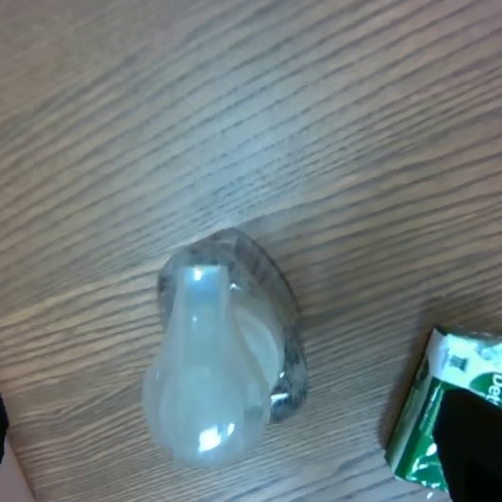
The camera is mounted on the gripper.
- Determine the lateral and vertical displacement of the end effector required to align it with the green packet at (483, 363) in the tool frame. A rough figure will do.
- 143 mm right / 84 mm down
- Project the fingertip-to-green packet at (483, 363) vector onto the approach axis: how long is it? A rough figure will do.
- 122 mm
